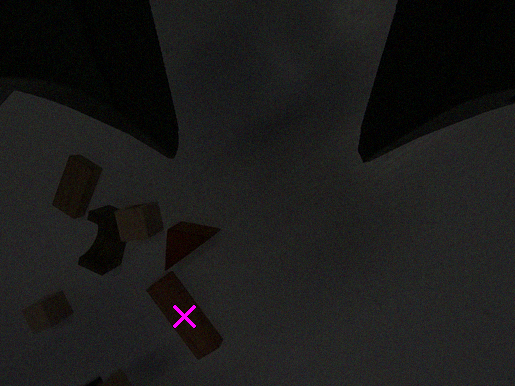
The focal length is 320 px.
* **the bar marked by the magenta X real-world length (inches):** 3.5
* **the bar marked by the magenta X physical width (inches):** 1.3
